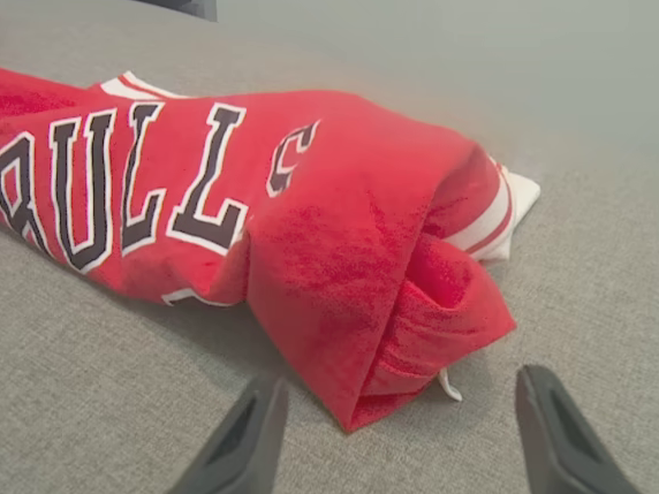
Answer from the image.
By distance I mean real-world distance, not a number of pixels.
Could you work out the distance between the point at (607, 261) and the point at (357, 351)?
15.9 centimetres
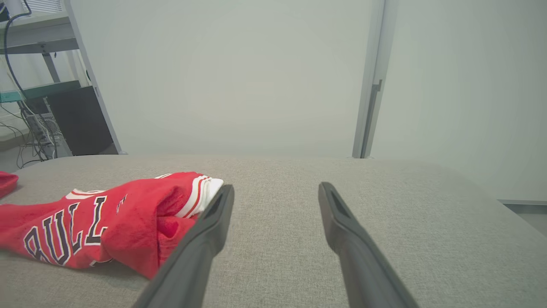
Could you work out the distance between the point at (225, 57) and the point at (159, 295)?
76.4 centimetres
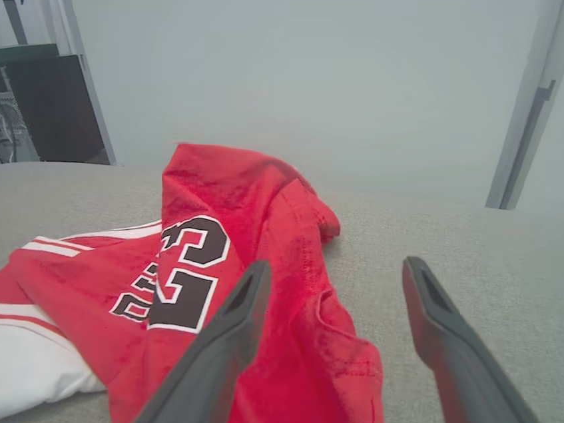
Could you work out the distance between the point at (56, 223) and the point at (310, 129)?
52.3 centimetres
